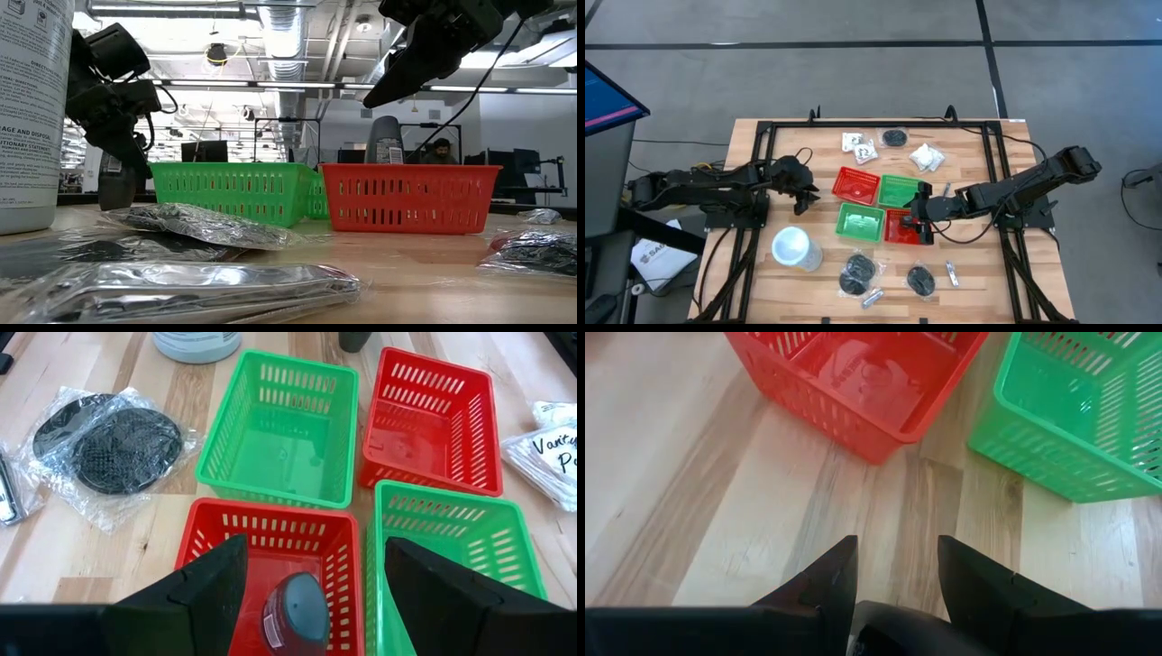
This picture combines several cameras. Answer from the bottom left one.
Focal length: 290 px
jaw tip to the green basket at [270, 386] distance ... 9 in
